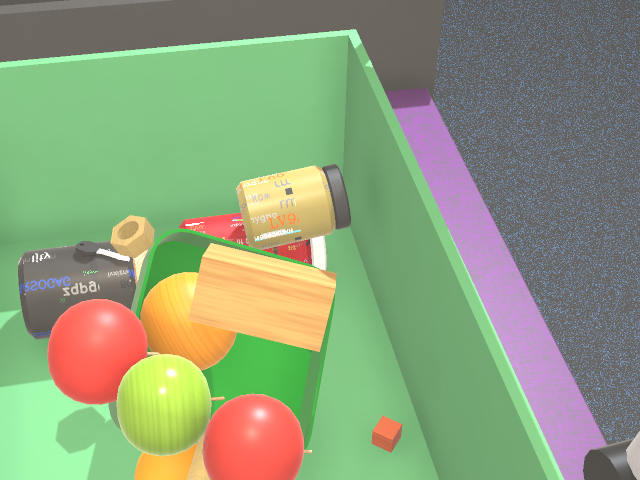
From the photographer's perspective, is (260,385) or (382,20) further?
(382,20)

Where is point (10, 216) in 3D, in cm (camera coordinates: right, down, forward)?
(-32.6, -2.5, 103.6)

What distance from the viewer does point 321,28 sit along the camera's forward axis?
1216 millimetres

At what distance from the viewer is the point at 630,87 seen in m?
2.503

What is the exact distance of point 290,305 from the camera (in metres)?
0.727

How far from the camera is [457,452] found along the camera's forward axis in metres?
0.778

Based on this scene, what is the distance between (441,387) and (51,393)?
36.4 centimetres

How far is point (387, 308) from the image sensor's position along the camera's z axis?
95.8cm

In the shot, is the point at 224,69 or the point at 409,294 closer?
the point at 409,294

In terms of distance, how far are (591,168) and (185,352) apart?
166.0 centimetres

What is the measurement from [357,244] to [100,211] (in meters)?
0.279

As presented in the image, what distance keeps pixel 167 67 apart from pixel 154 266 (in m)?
0.215

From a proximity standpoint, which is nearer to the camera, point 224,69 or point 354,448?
point 354,448

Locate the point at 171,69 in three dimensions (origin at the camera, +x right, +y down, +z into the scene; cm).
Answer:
(-14.5, -16.6, 95.9)

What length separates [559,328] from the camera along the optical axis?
1876 mm

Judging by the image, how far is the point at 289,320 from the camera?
0.730 meters

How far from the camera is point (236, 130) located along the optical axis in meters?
1.023

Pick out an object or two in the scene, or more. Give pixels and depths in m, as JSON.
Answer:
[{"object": "nut", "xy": [132, 236], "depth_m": 0.843}]
